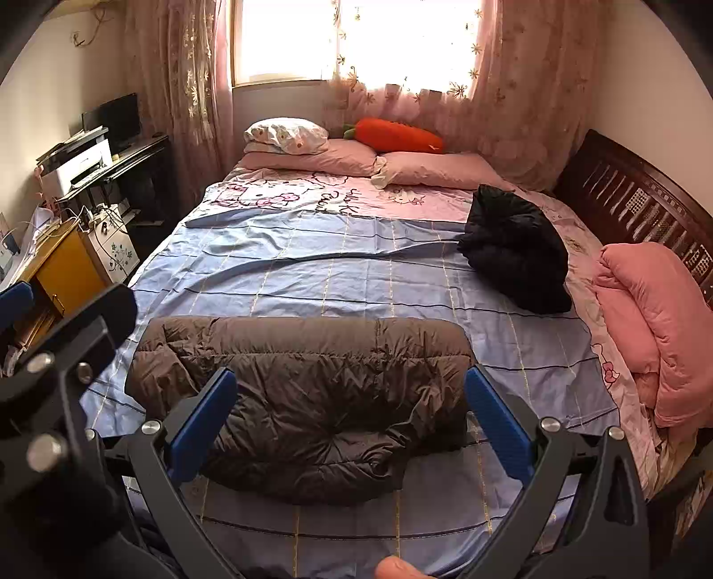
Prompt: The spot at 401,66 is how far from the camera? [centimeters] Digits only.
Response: 107.6

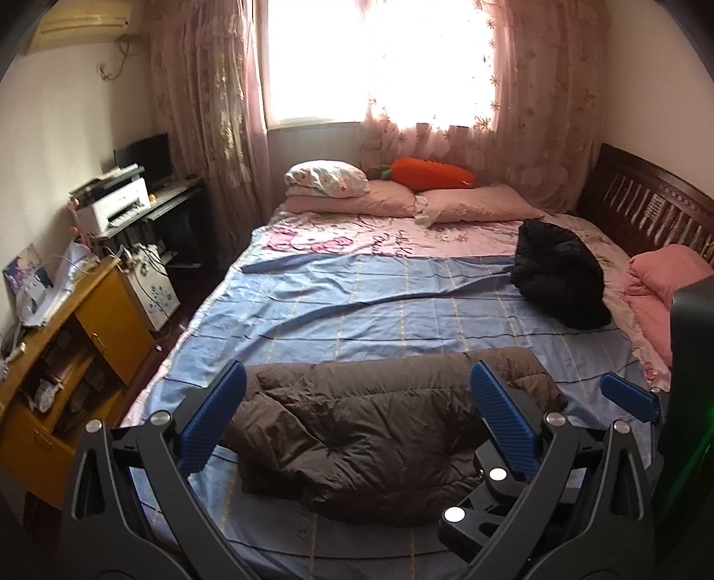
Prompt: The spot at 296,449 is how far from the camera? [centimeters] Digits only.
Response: 34.6

